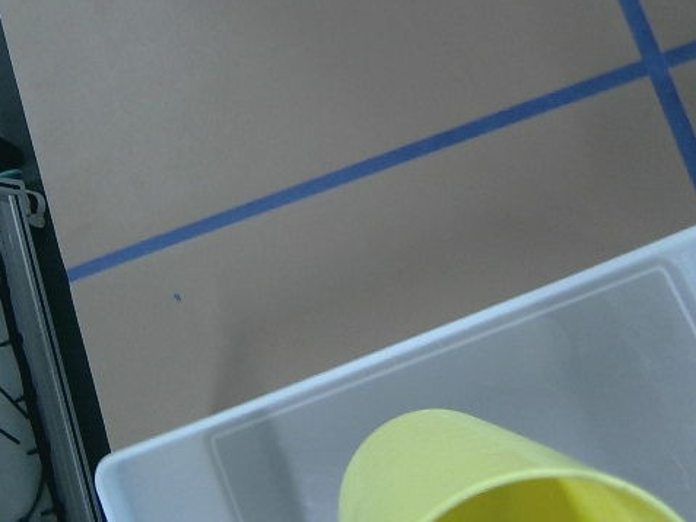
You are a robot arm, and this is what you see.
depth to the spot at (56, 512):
125cm
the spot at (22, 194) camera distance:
133cm
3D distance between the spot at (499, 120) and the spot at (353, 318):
15cm
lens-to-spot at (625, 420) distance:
38cm
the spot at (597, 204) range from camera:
39cm
